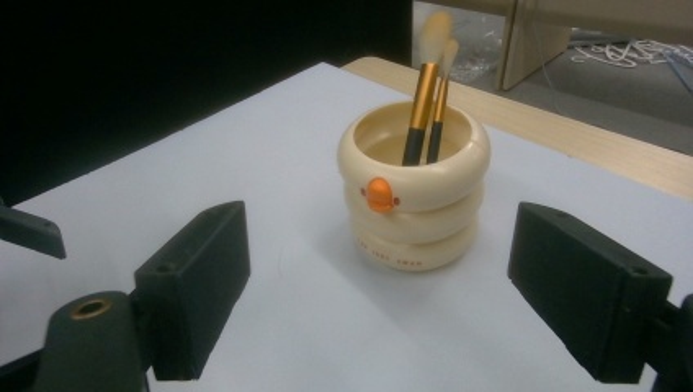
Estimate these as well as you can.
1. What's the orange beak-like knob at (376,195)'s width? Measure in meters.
roughly 0.017m
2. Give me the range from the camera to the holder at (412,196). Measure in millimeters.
roughly 211mm
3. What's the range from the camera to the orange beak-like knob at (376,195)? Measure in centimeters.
roughly 21.4cm
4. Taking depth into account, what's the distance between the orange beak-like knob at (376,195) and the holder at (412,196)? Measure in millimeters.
roughly 21mm
